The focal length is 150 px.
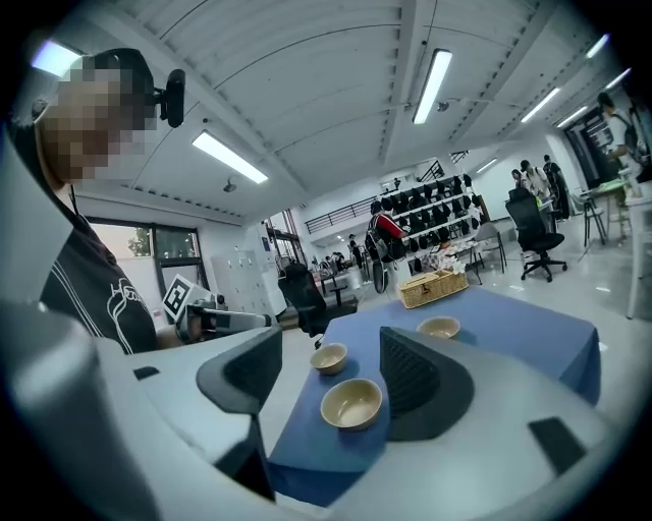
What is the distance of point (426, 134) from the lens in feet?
7.733

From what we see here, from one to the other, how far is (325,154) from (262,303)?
3242mm

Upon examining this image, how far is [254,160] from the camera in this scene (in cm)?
204.2

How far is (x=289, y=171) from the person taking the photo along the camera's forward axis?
102.31 inches

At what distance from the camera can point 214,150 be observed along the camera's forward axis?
1.218 m

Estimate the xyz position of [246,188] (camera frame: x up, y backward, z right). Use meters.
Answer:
(1.331, -2.697, -1.640)

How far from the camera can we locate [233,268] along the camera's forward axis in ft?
8.592

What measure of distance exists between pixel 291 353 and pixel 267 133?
3114 mm

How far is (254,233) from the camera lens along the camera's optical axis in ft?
14.255

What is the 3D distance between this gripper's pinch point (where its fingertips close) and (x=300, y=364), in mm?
2069

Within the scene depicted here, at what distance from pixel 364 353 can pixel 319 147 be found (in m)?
2.856

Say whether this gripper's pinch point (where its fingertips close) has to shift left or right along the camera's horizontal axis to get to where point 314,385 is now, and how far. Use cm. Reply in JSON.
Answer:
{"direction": "left", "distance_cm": 3.3}

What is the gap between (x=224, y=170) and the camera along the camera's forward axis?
1.974m

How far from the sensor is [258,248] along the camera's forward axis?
4.319 m

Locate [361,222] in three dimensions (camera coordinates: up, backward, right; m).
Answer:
(1.169, -5.244, 1.138)

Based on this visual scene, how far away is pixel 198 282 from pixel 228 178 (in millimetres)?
2121

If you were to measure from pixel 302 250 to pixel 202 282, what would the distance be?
3423mm

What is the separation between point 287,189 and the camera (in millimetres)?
3306

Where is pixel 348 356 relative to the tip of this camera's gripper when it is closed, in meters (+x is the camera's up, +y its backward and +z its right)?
(-0.277, -0.339, 0.073)

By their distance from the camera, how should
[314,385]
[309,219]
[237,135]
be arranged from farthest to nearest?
[309,219]
[237,135]
[314,385]

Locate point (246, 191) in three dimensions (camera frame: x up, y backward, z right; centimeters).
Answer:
(130.3, -277.9, -168.2)

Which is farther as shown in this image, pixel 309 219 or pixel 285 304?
pixel 309 219

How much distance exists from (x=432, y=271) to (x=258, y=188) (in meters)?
3.624

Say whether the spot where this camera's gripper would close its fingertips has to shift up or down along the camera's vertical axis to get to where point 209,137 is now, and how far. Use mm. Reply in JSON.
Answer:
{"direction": "up", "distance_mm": 1199}

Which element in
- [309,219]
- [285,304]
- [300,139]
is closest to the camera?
[300,139]

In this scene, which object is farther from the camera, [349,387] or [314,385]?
[314,385]

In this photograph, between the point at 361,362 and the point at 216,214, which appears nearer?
the point at 361,362
